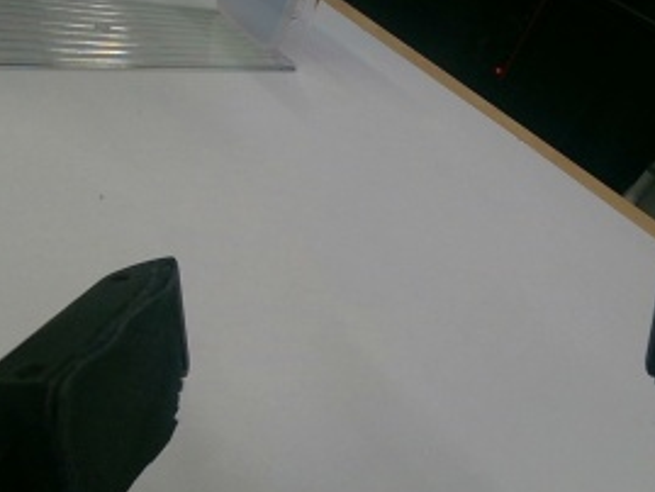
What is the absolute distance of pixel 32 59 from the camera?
290 millimetres

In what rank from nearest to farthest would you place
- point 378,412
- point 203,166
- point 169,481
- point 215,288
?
point 169,481
point 378,412
point 215,288
point 203,166

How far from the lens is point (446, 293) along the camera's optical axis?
259 mm

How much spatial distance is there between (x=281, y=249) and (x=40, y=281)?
0.10 m

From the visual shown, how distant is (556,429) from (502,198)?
18.3 cm

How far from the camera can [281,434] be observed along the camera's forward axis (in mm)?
174

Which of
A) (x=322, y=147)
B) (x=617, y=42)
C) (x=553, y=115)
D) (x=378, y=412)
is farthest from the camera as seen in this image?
(x=553, y=115)

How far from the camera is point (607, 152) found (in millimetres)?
1610

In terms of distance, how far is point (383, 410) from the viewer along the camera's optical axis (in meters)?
0.19

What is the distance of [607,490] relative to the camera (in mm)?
199

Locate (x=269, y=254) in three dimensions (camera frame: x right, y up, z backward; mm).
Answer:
(-25, -4, -238)

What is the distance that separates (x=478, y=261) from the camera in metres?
0.29

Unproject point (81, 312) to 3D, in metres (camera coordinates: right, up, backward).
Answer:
(-0.034, -0.009, -0.076)

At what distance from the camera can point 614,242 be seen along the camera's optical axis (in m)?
0.37

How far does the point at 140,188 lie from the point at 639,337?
0.904 feet

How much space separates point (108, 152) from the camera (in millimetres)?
254

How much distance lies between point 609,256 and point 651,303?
0.04 m

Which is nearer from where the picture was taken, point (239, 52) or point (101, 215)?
point (101, 215)

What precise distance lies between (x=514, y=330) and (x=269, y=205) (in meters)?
0.14

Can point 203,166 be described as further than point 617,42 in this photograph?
No

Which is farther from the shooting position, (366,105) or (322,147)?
(366,105)

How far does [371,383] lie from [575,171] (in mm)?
400

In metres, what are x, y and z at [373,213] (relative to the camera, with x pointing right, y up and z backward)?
(0.026, 0.018, -0.291)
